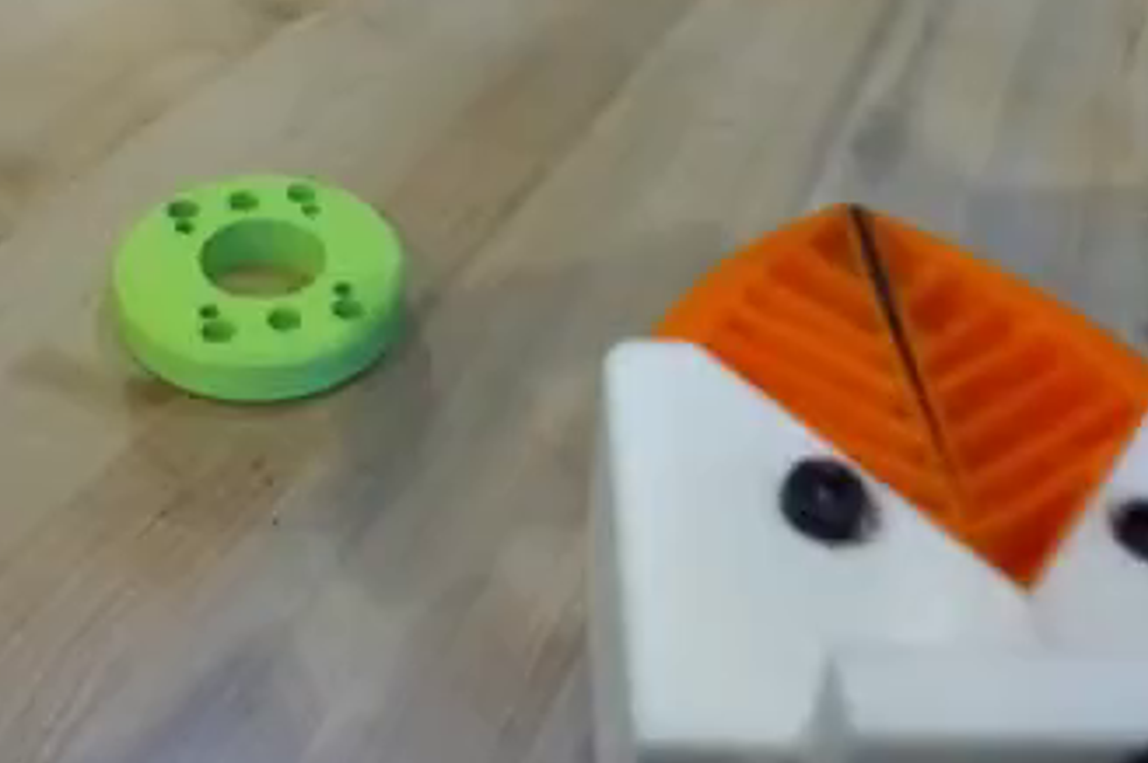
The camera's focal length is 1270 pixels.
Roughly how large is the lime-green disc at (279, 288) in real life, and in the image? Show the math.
Real span ≈ 8.4 cm
Endpoints: (113, 288), (400, 288)
Span in pixels = 400 - 113 = 287 px
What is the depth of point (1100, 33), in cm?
62.7
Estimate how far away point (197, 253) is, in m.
0.393
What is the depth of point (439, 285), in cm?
42.4
